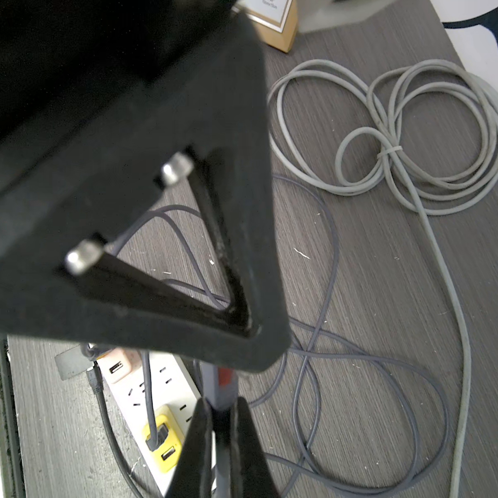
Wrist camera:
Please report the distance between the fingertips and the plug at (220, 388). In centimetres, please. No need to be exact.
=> 2 cm
